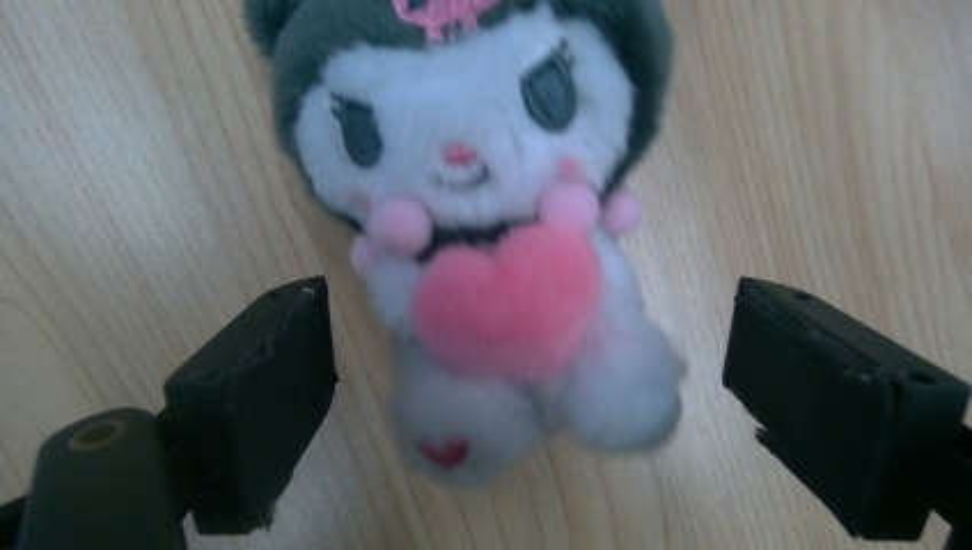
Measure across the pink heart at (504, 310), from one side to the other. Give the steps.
Physical size: about 2.4 cm
Edge pixels: (495, 374), (516, 229)
Apparent size = sqrt((516 - 495)^2 + (374 - 229)^2) = 147 px
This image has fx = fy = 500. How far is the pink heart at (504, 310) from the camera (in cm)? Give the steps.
Distance = focal length * physical size / apparent size = 500 * 2.4 / 147 = 8.2 cm
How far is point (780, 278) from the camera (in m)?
0.13
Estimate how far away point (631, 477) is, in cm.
13.3
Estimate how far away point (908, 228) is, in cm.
13.4
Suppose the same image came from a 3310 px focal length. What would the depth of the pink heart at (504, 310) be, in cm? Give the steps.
Distance = focal length * physical size / apparent size = 3310 * 2.4 / 147 = 54.0 cm
